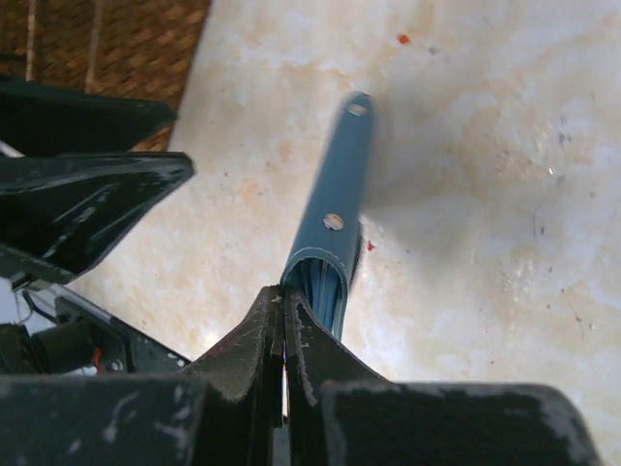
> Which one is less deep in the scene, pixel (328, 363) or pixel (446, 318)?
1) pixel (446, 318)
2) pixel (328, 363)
2
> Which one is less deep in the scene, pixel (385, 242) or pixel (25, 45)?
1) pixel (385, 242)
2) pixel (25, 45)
1
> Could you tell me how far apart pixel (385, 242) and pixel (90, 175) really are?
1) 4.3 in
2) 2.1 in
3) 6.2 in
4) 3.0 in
3
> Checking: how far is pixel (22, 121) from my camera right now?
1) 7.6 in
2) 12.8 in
1
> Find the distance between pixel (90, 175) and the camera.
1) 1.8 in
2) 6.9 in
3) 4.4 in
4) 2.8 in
2
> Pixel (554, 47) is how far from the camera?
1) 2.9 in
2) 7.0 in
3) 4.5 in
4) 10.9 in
2
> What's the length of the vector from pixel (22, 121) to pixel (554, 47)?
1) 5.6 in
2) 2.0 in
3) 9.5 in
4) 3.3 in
3
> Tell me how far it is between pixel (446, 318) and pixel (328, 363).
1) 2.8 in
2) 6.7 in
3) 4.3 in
2
